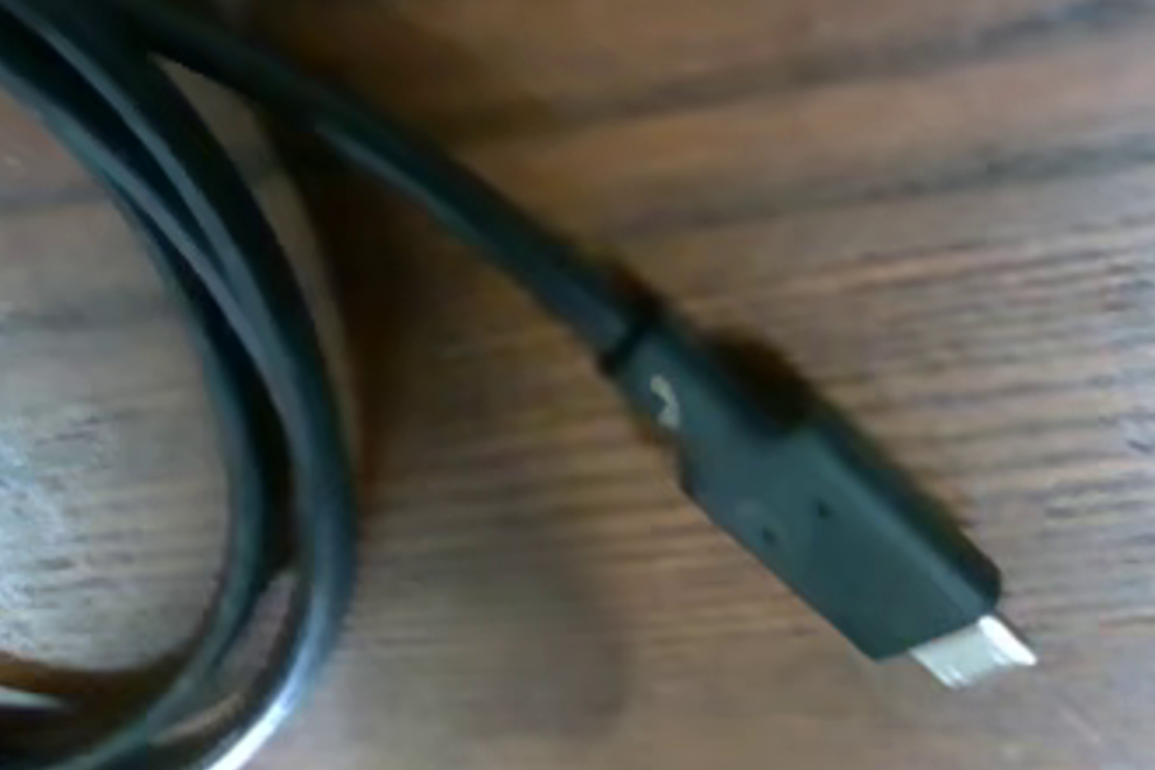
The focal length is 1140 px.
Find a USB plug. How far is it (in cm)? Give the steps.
Pixel: (789, 477)
Opposite edges: (769, 565), (873, 451)
Size in pixels = sqrt((873 - 769)**2 + (565 - 451)**2) = 154 px
Actual size ~ 1.1 cm
Distance from the camera = focal length * actual size / size in pixels = 1140 * 1.1 / 154 = 8.1 cm
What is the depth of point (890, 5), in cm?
7.0
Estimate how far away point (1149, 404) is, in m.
0.080
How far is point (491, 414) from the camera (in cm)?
9.1
